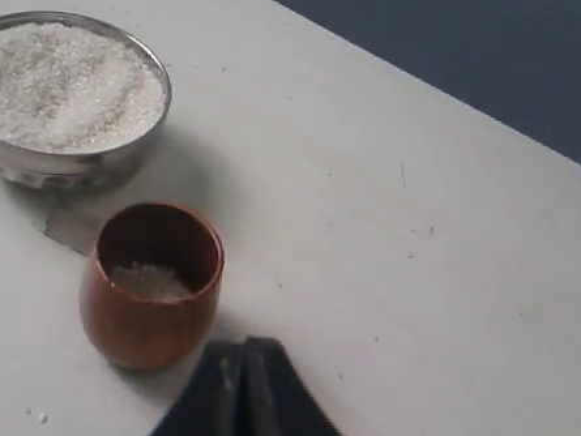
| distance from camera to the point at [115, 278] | 35.9cm. |
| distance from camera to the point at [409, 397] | 40.4cm. |
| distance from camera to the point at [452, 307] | 46.0cm. |
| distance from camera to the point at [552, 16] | 75.8cm. |
